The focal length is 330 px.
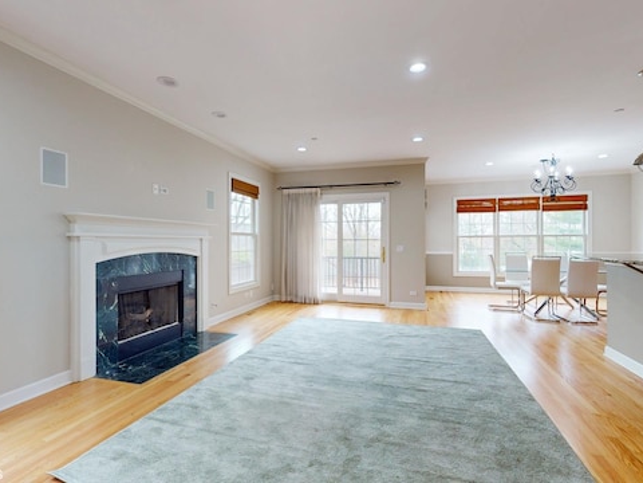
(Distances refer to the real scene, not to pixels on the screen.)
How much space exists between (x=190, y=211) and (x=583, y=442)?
4413 millimetres

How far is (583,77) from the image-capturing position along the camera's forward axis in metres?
2.98

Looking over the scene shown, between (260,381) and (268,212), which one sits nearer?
(260,381)

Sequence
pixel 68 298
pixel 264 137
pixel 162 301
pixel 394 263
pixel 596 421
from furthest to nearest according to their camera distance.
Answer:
1. pixel 394 263
2. pixel 264 137
3. pixel 162 301
4. pixel 68 298
5. pixel 596 421

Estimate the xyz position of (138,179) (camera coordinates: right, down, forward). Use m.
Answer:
(-1.96, -0.67, 3.61)

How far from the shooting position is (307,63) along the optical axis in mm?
2793

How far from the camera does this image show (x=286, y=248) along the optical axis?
6.58m

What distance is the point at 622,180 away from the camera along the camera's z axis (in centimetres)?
709

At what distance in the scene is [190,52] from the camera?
2.65 meters

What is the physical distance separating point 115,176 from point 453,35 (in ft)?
10.6

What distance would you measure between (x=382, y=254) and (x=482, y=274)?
3.18 meters

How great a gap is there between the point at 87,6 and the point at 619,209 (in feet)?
30.6

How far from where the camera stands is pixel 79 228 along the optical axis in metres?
2.93

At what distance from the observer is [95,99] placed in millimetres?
3129

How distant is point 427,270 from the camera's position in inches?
323

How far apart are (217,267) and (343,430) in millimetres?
3438

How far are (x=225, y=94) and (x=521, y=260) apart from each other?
6208 mm

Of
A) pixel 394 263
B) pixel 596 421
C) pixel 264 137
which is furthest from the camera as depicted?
pixel 394 263

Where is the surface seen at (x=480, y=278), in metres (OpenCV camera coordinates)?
(3.77, 0.88, 7.90)

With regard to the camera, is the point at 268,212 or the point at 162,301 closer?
the point at 162,301

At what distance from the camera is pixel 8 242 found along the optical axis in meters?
2.48

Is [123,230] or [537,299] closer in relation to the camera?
[123,230]

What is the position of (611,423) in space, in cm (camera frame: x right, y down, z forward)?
(196, 123, 224)
